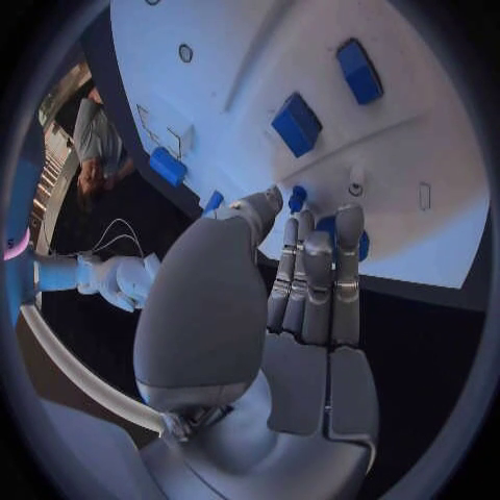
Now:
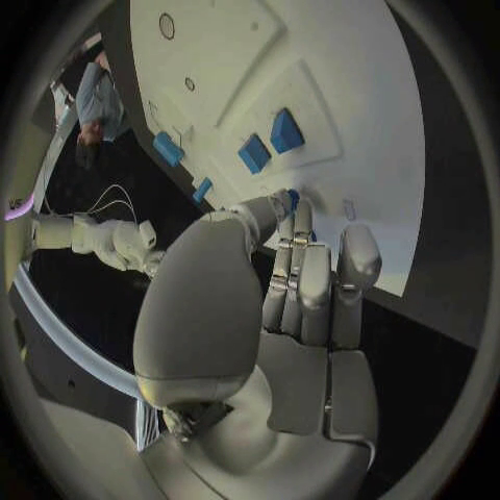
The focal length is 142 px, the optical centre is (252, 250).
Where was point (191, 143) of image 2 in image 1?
[193, 151]
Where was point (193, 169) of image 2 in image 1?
[198, 186]
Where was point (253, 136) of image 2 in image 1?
[294, 97]
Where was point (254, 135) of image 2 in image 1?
[296, 96]
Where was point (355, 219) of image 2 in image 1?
[428, 208]
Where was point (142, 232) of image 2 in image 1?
[148, 267]
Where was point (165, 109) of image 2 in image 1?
[156, 110]
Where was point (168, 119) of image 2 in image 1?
[161, 121]
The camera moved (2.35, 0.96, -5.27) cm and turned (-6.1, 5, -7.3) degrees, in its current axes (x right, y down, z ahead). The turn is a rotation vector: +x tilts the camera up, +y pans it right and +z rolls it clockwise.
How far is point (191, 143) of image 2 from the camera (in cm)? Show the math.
Match in image 1: (193, 151)
Lens distortion: too large to triangulate
Depth ≈ 19.2 cm
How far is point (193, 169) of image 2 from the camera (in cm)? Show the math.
Match in image 1: (198, 186)
Lens distortion: too large to triangulate
Depth ≈ 27.3 cm
